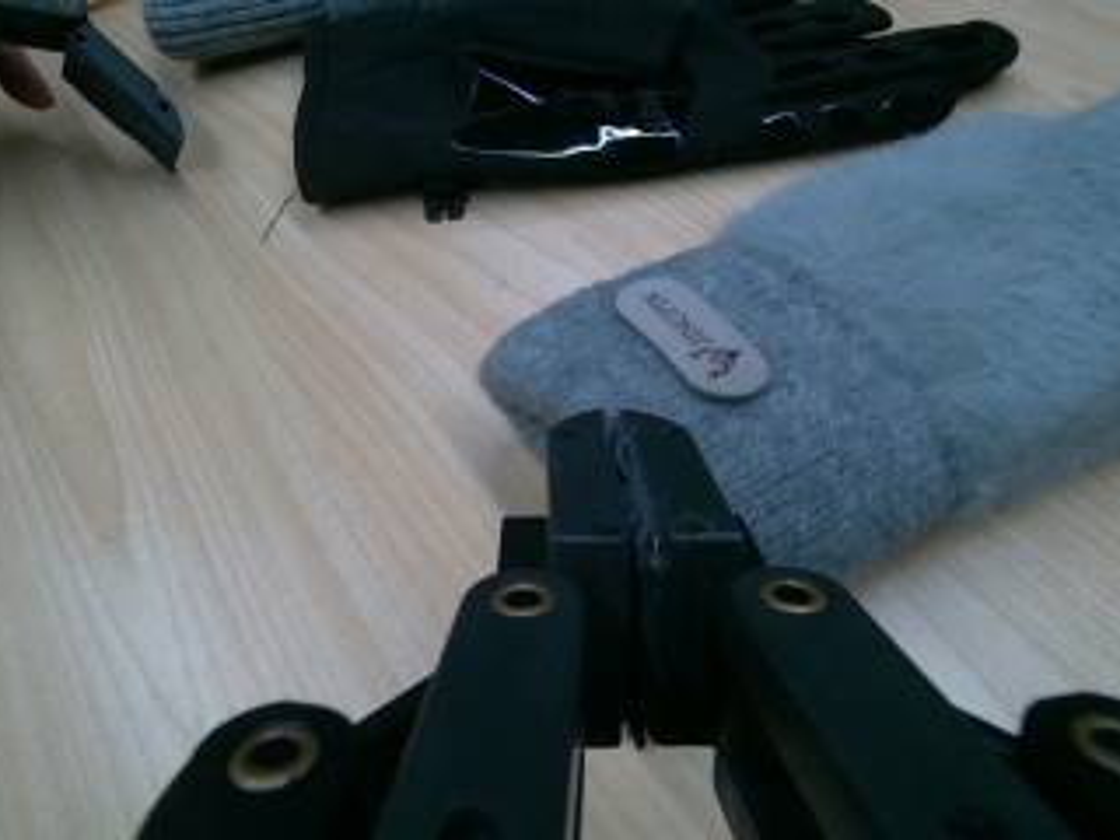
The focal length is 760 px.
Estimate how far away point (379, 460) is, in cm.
17.9
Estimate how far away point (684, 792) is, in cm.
13.6
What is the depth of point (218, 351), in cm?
20.1
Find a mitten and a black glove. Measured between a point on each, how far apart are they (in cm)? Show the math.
Mitten: at (995, 302), depth ~ 14.9 cm
Black glove: at (519, 92), depth ~ 23.3 cm
Offset across the image ~ 12.4 cm
Depth offset = 23.3 - 14.9 = 8.4 cm
Total distance = sqrt(offset across the image**2 + depth offset**2) = sqrt(12.4**2 + 8.4**2) = 15.0 cm
